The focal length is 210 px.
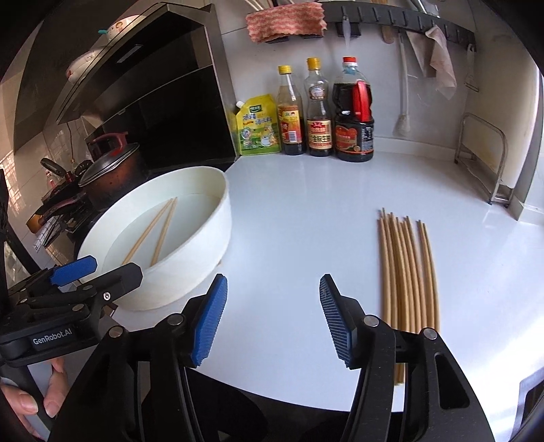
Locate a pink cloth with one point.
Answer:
[285, 20]

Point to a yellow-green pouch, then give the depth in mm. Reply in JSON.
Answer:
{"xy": [257, 125], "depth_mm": 546}

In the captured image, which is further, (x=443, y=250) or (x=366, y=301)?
(x=443, y=250)

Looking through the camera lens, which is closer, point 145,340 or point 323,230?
point 145,340

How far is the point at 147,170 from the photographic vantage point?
1.499 ft

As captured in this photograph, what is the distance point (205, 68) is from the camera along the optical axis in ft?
1.33

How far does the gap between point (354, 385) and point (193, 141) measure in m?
0.68

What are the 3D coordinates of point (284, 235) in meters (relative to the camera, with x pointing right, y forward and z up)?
(0.017, 0.310, -0.004)

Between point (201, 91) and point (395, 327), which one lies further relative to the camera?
point (201, 91)

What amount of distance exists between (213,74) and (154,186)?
0.33 metres

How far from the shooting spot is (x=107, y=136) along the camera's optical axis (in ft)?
1.18

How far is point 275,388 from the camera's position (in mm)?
154

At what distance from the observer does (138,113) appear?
21.10 inches

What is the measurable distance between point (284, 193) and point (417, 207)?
25.4 cm

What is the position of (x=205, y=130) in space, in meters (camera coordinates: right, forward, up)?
(-0.198, 0.538, 0.299)

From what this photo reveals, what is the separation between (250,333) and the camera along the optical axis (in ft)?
0.67

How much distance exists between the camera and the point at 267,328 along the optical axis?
0.20m

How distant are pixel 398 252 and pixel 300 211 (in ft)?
0.56

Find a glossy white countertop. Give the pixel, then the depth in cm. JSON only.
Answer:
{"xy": [306, 221], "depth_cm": 32.6}

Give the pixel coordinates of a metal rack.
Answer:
(482,159)

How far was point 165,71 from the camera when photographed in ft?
1.39
